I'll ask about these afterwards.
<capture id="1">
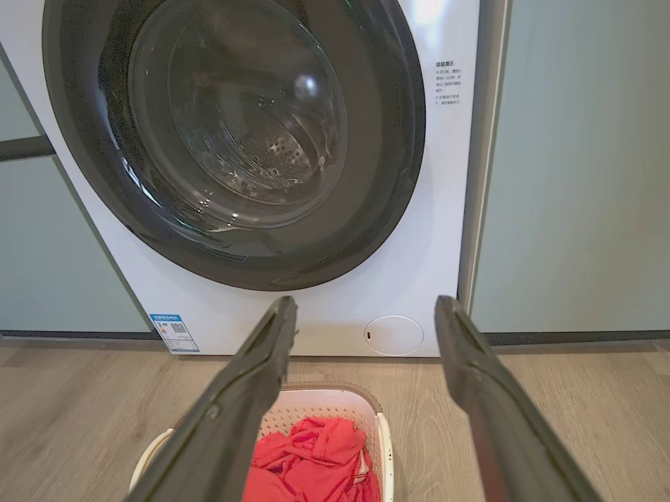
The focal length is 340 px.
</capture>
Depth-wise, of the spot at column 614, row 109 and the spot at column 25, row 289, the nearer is the spot at column 614, row 109.
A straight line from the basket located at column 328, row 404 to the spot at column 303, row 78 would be 456 mm long.
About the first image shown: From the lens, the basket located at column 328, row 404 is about 518 mm away.
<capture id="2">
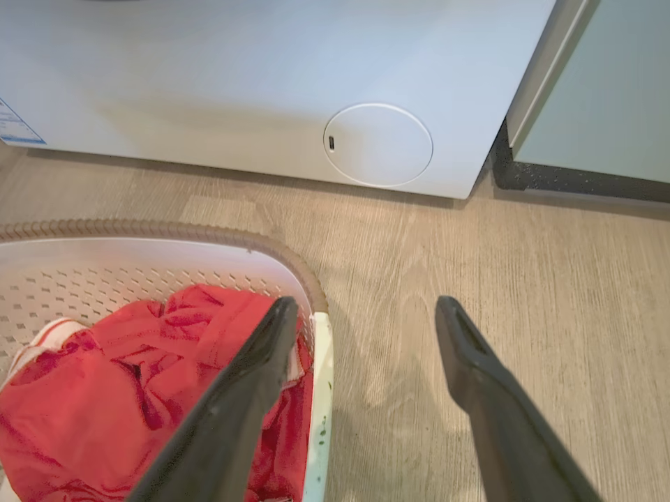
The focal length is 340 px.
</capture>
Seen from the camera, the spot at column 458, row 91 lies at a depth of 274 mm.
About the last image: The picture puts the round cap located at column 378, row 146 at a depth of 346 mm.
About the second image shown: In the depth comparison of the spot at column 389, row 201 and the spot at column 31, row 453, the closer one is the spot at column 31, row 453.
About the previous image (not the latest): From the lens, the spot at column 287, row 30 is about 390 mm away.
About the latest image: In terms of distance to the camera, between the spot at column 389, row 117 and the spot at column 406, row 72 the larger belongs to the spot at column 389, row 117.
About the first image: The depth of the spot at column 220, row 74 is 456 mm.
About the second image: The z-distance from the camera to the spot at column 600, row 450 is 299 mm.
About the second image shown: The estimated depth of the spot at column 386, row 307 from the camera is 378 mm.
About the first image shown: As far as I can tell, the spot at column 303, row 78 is 430 mm from the camera.
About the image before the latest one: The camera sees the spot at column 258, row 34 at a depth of 407 mm.
